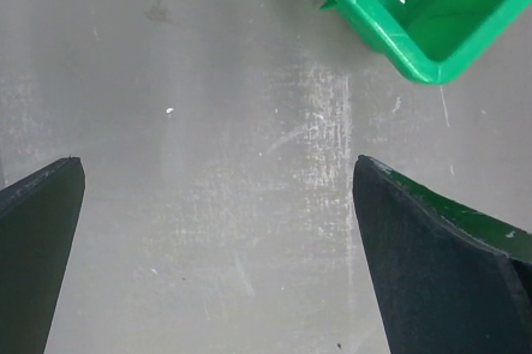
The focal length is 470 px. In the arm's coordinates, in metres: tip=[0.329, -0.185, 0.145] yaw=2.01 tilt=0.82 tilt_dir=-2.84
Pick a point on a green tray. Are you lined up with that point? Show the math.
Green tray: pixel (429, 71)
Where the gripper would land if lowered straight down: (185, 128)
Offset right in the image ≈ 0.112 m
Offset up in the image ≈ 0.031 m
Image right, in the arm's axes = (cos(yaw), sin(yaw)) = (cos(2.01), sin(2.01)) = (-0.425, 0.905)
Image up, in the arm's axes = (-sin(yaw), cos(yaw)) = (-0.905, -0.425)
Move = offset right × image right + offset up × image up = 0.112 × (-0.425, 0.905) + 0.031 × (-0.905, -0.425) = (-0.076, 0.088) m
New position = tip + move = (0.329, -0.185) + (-0.076, 0.088) = (0.253, -0.097) m
Distance to move = √((-0.076)² + 0.088²) = 0.116 m
Lined up (within 0.02 m)? 0.116 ≥ 0.02, so no
